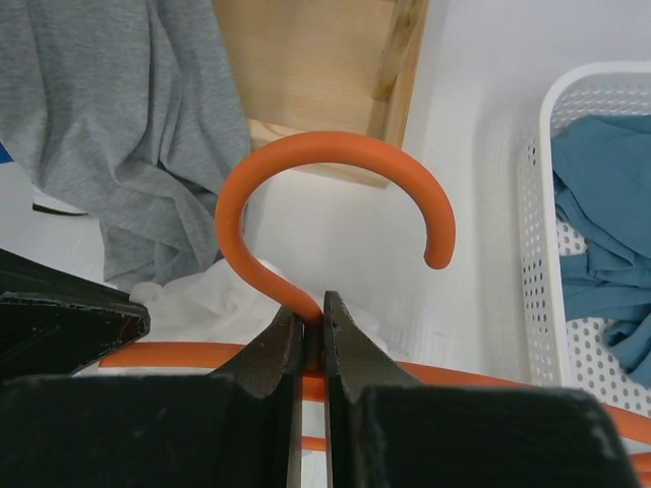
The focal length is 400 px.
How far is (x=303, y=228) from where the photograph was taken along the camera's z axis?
1.272 feet

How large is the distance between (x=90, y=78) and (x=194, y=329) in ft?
0.674

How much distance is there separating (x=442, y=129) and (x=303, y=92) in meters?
0.152

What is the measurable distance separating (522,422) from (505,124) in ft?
1.503

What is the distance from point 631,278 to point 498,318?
13.0 centimetres

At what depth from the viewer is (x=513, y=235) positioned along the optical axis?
399mm

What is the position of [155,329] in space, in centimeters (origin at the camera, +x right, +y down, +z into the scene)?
(-12.5, 6.0, 29.0)

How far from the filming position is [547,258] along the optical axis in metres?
0.308

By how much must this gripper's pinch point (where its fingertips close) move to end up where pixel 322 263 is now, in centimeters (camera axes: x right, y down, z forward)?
(0.1, -0.4, 23.2)

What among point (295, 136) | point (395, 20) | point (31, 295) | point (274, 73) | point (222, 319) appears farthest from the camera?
point (274, 73)

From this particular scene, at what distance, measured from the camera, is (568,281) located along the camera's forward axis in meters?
0.381

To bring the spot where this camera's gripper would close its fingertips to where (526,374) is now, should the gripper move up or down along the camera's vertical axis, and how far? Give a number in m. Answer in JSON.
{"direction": "down", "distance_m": 0.099}

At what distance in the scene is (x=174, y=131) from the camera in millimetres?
330

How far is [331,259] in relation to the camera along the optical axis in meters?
0.382

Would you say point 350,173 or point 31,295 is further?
point 350,173

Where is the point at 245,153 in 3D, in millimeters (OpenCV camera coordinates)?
(-70, -83, 349)

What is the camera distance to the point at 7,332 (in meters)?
0.117

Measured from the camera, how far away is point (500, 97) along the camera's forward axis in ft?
1.428

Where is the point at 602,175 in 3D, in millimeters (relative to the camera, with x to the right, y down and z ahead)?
(271, -70, 385)

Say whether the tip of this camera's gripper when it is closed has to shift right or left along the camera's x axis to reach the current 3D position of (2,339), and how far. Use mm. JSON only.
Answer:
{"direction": "left", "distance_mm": 92}

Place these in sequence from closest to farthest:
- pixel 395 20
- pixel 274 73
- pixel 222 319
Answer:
pixel 222 319 → pixel 395 20 → pixel 274 73

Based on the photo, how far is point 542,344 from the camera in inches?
13.02

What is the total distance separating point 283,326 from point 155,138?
0.884 ft

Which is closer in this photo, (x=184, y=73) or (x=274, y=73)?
(x=184, y=73)

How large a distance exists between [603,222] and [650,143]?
0.090m

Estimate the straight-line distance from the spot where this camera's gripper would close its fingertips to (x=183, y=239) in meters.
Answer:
0.221

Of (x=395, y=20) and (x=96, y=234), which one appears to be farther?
(x=96, y=234)
